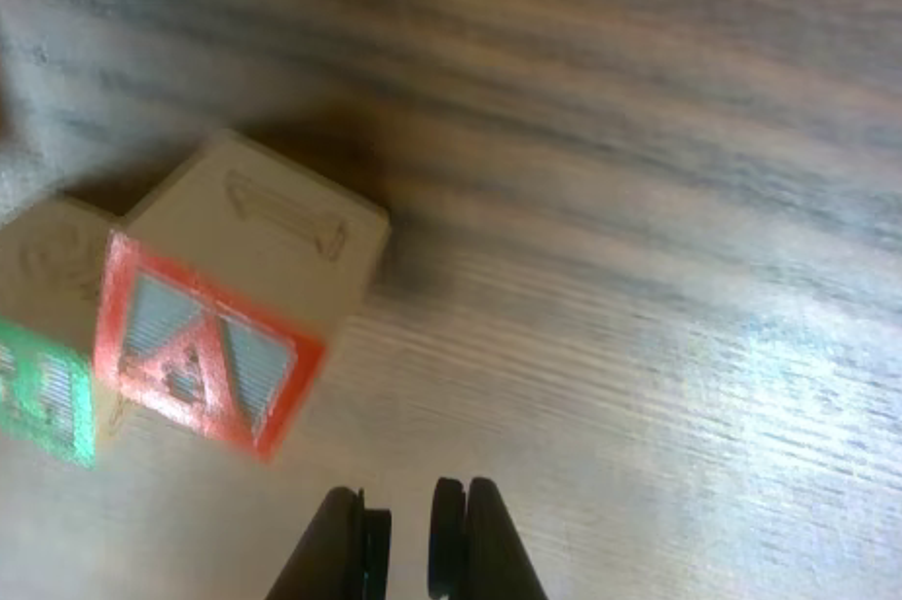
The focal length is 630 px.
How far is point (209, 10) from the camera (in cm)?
8.9
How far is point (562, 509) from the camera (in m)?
0.134
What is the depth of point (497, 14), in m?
0.080
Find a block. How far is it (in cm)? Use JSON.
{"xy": [244, 254], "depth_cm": 8.6}
